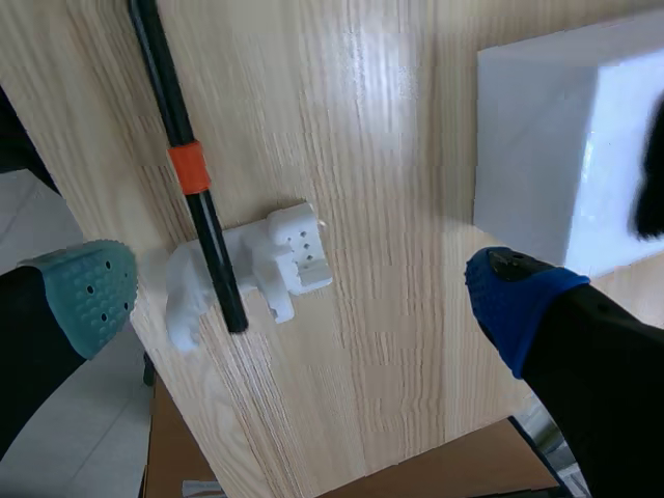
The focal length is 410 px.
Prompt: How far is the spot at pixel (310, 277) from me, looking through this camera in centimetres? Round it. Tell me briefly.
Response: Close to 23 cm.

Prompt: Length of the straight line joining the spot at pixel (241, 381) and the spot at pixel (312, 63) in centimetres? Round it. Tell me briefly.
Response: Roughly 21 cm.

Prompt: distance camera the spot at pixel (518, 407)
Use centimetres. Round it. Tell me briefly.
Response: I'd estimate 41 cm.

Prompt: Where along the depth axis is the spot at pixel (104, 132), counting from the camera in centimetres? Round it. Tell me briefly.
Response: Close to 18 cm.

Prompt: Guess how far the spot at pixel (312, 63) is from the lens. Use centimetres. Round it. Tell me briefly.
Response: 20 cm from the camera.

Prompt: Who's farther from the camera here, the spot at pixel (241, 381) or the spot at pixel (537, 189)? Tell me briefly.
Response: The spot at pixel (241, 381), by depth.

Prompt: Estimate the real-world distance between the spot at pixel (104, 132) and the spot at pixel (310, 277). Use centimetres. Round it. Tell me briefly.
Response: Looks like 12 cm.

